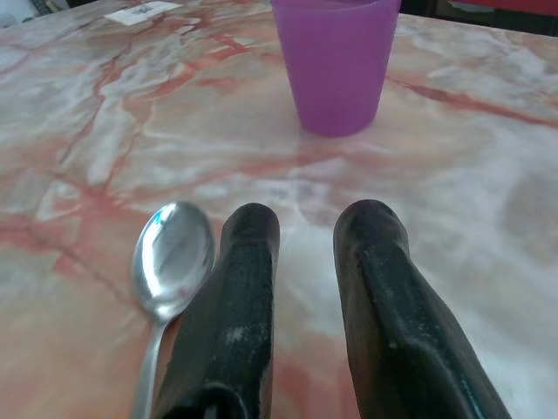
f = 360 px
Query: Tell me how far it is between the point at (28, 346) and the point at (112, 272). Answer in inches. Digits only.
Result: 1.6
Query: The point at (227, 196) from the shiny metal spoon at (169, 262), distance in inches? Digits only.
Result: 2.1
